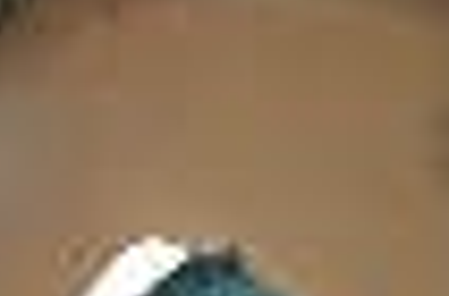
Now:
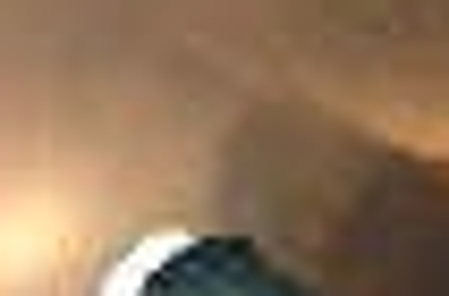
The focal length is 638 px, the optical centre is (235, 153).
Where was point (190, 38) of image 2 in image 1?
out of view
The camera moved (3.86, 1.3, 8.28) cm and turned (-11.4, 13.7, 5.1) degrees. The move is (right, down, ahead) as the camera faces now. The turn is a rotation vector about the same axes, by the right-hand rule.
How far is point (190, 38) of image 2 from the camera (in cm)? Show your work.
Same point in image 1: out of view, so can't triangulate
Estimated depth ≈ 6.8 cm
